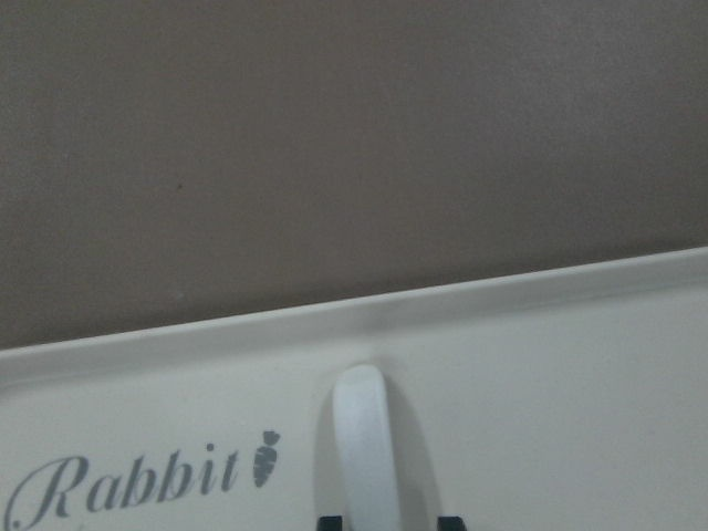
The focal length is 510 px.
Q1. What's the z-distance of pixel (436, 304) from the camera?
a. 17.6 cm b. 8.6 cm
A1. a.

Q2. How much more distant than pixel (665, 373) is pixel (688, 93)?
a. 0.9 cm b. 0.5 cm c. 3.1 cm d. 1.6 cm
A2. c.

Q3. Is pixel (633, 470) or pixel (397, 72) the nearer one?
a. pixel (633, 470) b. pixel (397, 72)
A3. a.

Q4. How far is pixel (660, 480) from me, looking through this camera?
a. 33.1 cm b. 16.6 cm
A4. b.

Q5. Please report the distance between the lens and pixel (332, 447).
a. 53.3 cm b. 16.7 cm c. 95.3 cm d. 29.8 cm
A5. b.

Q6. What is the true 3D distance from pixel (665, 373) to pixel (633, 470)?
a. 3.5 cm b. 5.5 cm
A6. a.

